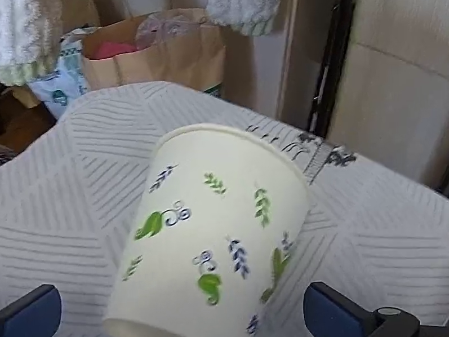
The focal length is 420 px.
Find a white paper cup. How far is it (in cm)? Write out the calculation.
Position in the image: (225, 204)
Opposite edges: (134, 221), (280, 276)
Size in the image = √((280 − 134)² + (276 − 221)²) = 156 px
Physical size ≈ 5.7 cm
Depth = focal length × physical size / size in the image = 420 × 5.7 / 156 = 15.3 cm
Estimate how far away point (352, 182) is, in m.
0.224
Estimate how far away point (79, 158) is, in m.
0.238
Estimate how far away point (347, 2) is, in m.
0.511
